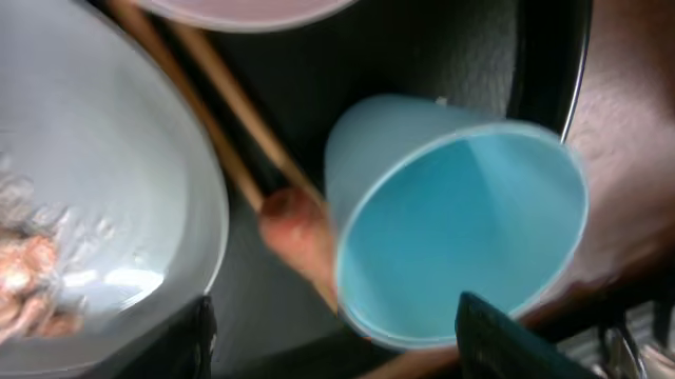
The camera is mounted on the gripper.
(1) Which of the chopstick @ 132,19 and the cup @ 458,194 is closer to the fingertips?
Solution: cup
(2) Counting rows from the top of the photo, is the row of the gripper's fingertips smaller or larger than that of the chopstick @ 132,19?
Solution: larger
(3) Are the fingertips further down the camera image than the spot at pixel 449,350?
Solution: no
